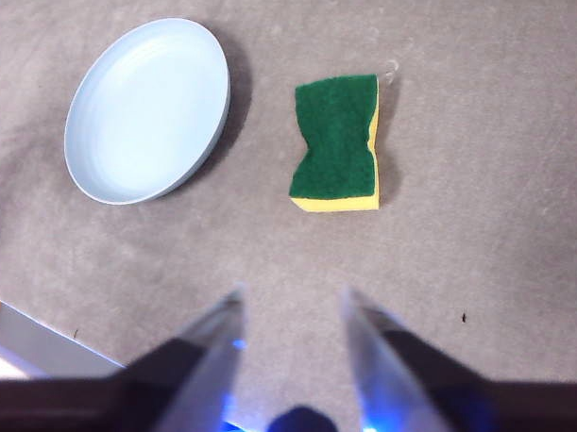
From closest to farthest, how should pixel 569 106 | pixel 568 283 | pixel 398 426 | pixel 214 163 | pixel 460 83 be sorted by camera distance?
pixel 398 426, pixel 568 283, pixel 569 106, pixel 460 83, pixel 214 163

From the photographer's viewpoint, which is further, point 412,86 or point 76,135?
point 76,135

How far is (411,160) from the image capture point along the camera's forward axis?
328mm

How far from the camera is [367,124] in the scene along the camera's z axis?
12.72 inches

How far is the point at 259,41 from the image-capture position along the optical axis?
42.1 centimetres

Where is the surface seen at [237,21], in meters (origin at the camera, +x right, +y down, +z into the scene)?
(-0.052, -0.201, 0.440)

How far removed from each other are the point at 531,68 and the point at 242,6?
0.284 meters

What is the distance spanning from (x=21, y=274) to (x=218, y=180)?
25.6cm

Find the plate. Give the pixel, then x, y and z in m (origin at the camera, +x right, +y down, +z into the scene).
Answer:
(148, 108), at (-0.145, -0.112, 0.445)

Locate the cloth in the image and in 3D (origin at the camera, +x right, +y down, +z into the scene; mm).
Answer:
(337, 142), at (37, -55, 318)

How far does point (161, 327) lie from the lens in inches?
14.99

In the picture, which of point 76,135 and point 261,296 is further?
point 76,135

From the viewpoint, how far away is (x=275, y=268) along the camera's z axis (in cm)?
35.2

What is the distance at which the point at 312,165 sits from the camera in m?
0.327

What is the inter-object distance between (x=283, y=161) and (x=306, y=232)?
69 millimetres

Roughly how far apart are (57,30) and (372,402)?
63.3 centimetres

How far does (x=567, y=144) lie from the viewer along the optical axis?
28.6 centimetres

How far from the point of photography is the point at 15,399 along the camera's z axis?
5.5cm

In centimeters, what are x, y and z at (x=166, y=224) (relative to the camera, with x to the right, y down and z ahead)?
(-11.6, 0.9, 40.8)
